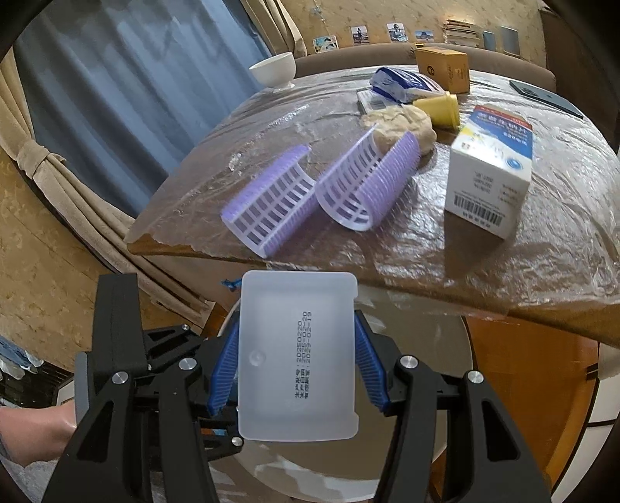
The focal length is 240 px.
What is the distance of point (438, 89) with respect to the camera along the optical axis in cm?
15.9

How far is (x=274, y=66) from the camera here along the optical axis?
0.971 feet

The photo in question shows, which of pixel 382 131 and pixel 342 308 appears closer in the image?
pixel 342 308

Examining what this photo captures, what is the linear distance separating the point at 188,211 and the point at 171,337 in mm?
122

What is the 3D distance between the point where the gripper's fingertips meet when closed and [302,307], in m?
0.027

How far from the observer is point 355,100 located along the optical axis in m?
0.232

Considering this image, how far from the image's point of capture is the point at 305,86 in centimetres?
32.3

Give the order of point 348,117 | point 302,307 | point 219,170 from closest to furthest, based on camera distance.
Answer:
point 302,307, point 348,117, point 219,170

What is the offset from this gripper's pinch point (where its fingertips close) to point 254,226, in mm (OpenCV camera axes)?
(-28, -55, 5)

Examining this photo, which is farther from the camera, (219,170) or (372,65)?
(372,65)

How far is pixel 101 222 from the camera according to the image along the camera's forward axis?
503 millimetres

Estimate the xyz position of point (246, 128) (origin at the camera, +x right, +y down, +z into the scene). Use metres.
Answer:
(-0.075, -0.181, 0.289)

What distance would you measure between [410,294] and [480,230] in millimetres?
56

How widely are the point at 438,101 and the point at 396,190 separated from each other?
0.111 m

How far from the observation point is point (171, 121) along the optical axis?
71.8 cm

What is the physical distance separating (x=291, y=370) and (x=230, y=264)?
0.094 m

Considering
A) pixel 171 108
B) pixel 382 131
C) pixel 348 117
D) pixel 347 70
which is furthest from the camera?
pixel 171 108

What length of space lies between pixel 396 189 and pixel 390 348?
0.082 meters

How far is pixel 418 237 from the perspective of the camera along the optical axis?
118 millimetres

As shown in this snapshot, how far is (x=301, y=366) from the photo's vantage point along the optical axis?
0.312ft

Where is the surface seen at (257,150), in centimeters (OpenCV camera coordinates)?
(-4.7, -11.7, 23.5)

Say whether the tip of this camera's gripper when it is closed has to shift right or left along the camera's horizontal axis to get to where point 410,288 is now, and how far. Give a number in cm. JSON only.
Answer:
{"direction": "right", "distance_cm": 5.3}

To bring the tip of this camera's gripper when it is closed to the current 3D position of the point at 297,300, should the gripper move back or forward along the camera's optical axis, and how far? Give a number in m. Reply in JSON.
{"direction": "back", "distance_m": 0.021}

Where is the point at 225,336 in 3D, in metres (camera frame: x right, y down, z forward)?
(-0.031, 0.032, 0.092)

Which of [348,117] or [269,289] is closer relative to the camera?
[269,289]

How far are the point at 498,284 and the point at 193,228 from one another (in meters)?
0.227

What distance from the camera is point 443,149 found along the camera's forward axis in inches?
5.63
